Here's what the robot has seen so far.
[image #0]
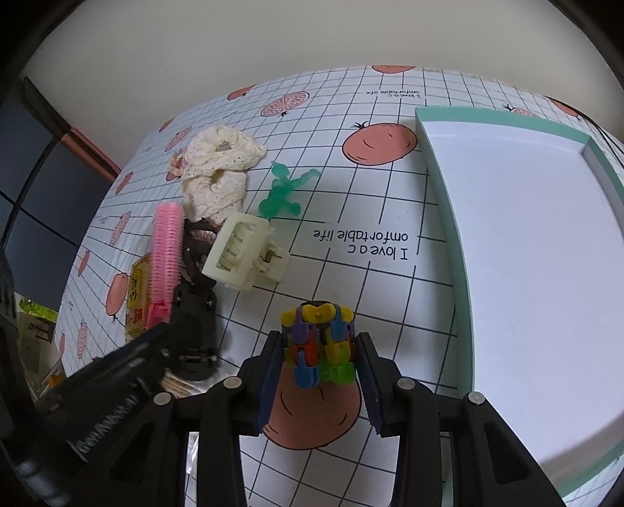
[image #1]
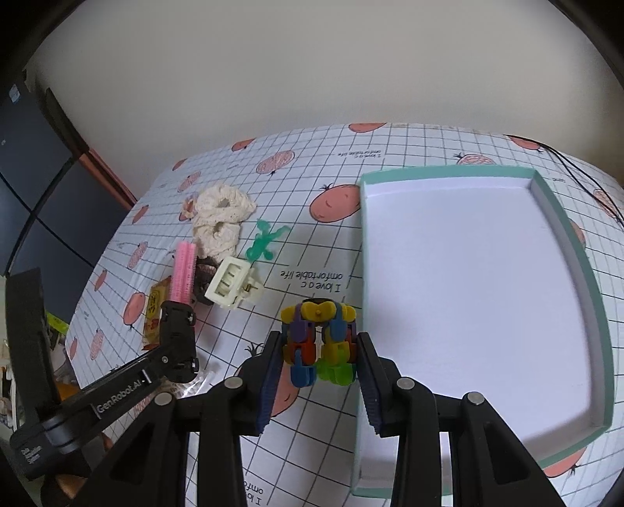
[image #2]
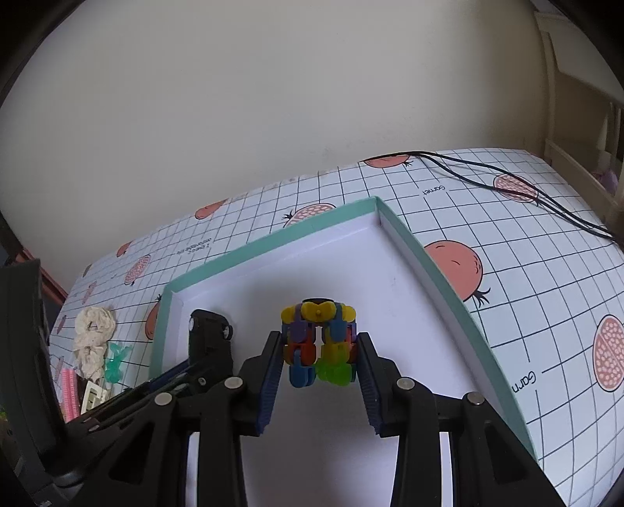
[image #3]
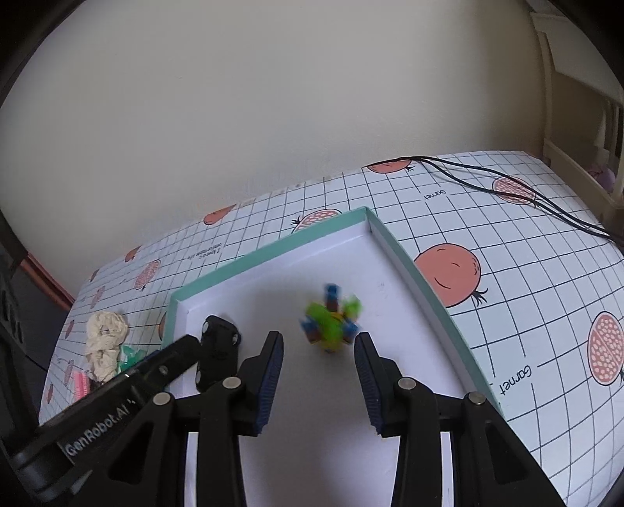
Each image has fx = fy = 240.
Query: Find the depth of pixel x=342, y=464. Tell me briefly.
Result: 116 mm.
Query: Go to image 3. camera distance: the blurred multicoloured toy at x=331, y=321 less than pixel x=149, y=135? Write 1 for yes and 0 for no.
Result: 1
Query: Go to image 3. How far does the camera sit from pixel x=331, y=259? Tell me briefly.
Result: Around 227 mm.
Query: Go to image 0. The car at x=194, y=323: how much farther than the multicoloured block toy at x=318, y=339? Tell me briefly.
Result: I'd say 34 mm.
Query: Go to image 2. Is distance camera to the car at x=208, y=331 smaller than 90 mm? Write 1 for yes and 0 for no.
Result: 0
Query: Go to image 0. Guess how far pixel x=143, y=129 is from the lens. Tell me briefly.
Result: Its depth is about 602 mm.
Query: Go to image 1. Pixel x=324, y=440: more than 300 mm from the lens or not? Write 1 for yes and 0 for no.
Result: 0
